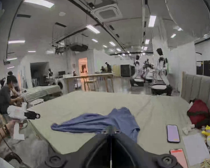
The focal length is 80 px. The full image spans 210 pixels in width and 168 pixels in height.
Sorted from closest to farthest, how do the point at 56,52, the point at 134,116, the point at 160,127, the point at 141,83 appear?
the point at 160,127 → the point at 134,116 → the point at 141,83 → the point at 56,52

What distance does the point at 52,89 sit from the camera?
1989mm

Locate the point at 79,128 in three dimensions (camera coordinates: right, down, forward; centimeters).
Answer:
(-17.7, 29.9, 48.5)

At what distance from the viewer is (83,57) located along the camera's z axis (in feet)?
26.008

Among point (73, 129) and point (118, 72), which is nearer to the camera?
point (73, 129)

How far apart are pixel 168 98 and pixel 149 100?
30.8 cm

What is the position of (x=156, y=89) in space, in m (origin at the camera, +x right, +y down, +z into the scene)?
(1.583, 0.146, 2.182)

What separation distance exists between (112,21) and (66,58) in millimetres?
5686

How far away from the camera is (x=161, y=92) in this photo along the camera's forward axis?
208.9cm

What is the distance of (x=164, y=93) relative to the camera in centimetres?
203.0

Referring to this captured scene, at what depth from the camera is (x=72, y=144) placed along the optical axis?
13.62 inches

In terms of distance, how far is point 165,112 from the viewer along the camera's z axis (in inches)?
21.85

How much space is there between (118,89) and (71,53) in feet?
22.670

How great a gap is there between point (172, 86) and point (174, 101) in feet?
9.717

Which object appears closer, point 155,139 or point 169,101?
point 155,139

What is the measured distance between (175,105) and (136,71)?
11.072 feet

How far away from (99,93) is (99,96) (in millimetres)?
194

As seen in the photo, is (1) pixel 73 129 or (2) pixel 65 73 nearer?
(1) pixel 73 129

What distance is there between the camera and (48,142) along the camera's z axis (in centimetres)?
33.8

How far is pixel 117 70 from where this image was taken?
838.2cm

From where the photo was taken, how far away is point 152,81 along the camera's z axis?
174.62 inches

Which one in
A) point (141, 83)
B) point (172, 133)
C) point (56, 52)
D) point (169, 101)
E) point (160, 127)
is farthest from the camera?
point (56, 52)

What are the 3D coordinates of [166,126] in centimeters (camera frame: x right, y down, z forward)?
(41.6, 27.7, 39.3)
